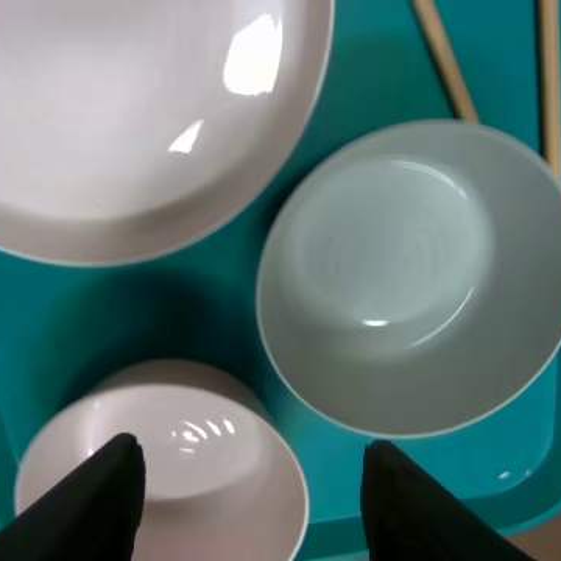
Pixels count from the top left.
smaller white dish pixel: (x=164, y=469)
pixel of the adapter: no adapter in this image
